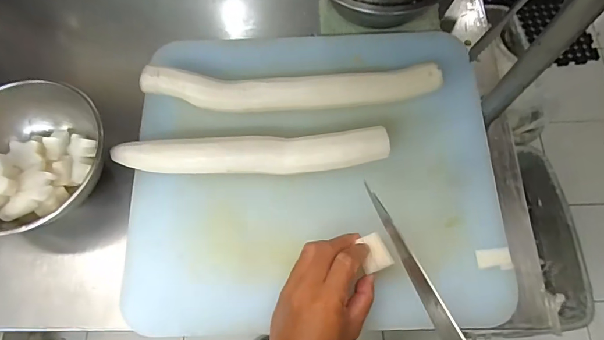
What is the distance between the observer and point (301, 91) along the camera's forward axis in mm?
434

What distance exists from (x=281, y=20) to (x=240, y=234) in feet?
2.730

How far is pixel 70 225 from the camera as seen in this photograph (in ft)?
1.494

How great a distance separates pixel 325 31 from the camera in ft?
1.737

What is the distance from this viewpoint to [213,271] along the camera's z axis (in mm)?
396

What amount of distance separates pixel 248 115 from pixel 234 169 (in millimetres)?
89

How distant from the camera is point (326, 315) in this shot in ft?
1.037

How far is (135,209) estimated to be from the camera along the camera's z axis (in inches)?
16.05

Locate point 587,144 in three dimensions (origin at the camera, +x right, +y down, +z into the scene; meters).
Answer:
(1.002, -0.091, 1.354)

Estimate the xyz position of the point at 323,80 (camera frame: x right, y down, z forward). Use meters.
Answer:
(0.024, -0.103, 0.441)

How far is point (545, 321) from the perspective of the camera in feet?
1.301

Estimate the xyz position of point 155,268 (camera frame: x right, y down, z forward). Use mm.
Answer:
(-147, 98, 388)

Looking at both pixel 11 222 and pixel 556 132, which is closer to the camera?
pixel 11 222

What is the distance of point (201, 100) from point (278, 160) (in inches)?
4.79

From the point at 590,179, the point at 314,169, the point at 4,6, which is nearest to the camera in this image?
the point at 314,169

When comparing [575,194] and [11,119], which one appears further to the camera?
[575,194]

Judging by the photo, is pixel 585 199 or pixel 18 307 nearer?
pixel 18 307

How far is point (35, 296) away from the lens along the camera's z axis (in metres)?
0.434

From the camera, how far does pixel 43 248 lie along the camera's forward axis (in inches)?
17.48

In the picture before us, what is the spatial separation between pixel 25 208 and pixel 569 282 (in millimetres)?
914

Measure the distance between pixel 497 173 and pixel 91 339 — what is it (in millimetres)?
1288

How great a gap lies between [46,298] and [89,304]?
0.053 metres

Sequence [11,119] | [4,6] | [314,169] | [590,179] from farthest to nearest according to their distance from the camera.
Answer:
[590,179]
[4,6]
[11,119]
[314,169]
